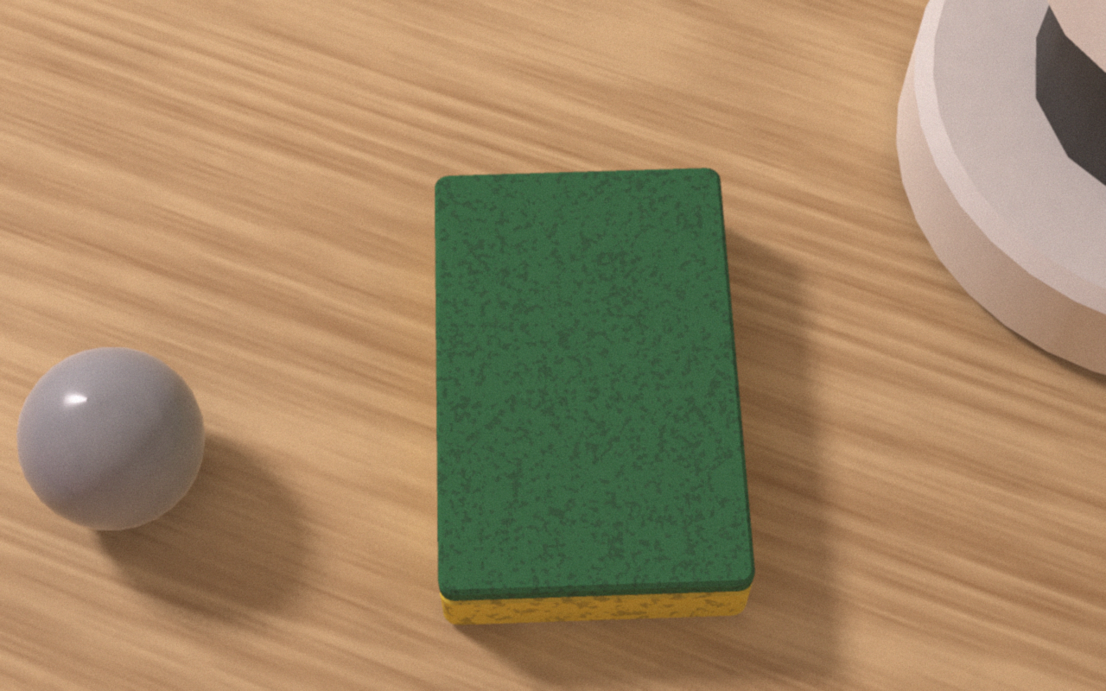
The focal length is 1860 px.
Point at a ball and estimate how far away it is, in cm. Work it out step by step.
Location: (111, 438)
Edge pixels: (16, 438), (204, 438)
Span in the image = 204 - 16 = 188 px
Physical span ≈ 4.2 cm
Distance from the camera = focal length × physical span / span in the image = 1860 × 4.2 / 188 = 41.6 cm
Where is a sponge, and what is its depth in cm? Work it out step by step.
Location: (587, 399)
Edge pixels: (582, 171), (598, 619)
Span in the image = √((598 - 582)² + (619 - 171)²) = 448 px
Physical span ≈ 11.1 cm
Distance from the camera = focal length × physical span / span in the image = 1860 × 11.1 / 448 = 46.1 cm
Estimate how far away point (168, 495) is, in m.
0.42
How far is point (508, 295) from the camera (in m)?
0.45
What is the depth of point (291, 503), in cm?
45.0
